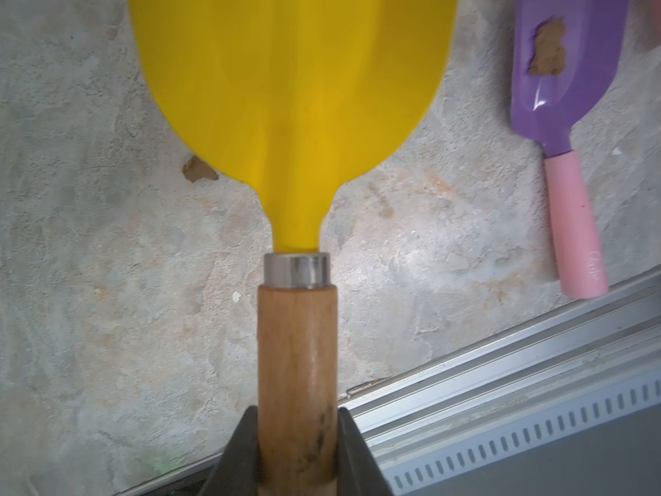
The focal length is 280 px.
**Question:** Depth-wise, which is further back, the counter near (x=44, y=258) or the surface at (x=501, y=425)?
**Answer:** the surface at (x=501, y=425)

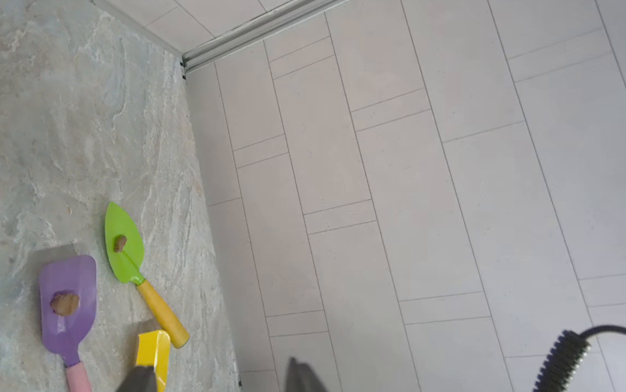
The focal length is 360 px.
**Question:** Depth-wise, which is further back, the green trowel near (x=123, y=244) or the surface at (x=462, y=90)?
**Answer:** the surface at (x=462, y=90)

